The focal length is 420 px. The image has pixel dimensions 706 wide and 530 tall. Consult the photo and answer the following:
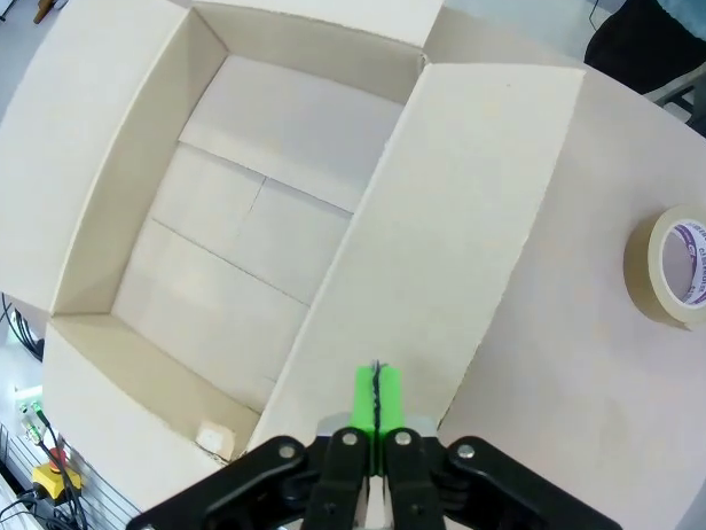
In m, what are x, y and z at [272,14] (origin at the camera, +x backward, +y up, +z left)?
(-0.317, 0.227, 0.073)

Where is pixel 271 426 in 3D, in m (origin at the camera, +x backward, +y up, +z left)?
(-0.285, -0.120, 0.061)

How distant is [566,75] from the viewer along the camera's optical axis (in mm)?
202

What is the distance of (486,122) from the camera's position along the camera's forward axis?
0.234 m

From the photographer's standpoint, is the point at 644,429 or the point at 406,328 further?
the point at 644,429

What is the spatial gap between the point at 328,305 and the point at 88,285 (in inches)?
11.21

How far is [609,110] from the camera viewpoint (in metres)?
0.352

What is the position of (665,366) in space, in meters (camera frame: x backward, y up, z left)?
(-0.320, -0.100, -0.317)

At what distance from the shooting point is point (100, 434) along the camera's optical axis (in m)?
0.316

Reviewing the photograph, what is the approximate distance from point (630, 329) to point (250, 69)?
0.493 metres

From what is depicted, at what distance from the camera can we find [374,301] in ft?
0.852

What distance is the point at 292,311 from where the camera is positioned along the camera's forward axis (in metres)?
0.391

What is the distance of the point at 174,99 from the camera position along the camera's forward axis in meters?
0.389

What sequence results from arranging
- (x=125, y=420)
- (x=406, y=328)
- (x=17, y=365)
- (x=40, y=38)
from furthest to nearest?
1. (x=40, y=38)
2. (x=17, y=365)
3. (x=125, y=420)
4. (x=406, y=328)

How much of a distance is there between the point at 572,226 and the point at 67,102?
50.3cm

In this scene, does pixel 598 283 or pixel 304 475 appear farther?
pixel 598 283

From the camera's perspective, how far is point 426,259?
0.237 meters

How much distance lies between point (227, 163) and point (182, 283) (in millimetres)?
138

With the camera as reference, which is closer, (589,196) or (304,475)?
(304,475)

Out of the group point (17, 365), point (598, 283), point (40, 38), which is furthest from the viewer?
point (40, 38)

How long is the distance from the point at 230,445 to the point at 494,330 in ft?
0.817

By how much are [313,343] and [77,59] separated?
35.3 cm

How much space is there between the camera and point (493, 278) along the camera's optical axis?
0.656 feet
